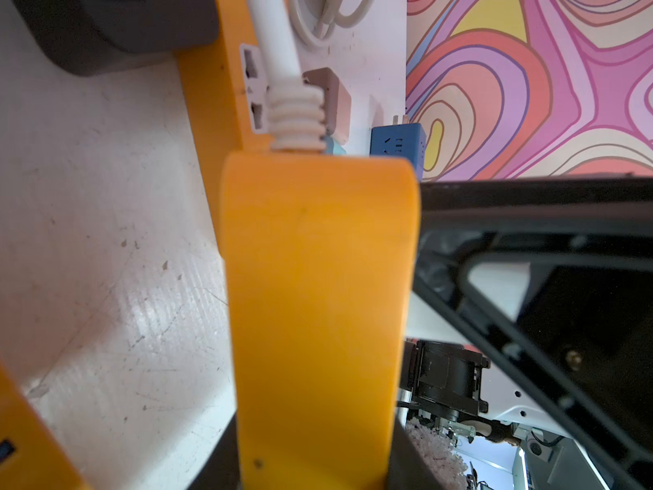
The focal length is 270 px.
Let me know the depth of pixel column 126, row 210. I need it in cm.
10.4 cm.
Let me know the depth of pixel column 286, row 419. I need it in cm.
5.6 cm.
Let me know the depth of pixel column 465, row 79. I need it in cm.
51.2 cm.
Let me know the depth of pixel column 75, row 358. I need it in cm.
9.4 cm.
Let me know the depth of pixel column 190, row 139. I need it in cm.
12.6 cm.
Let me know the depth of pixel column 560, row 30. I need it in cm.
43.8 cm.
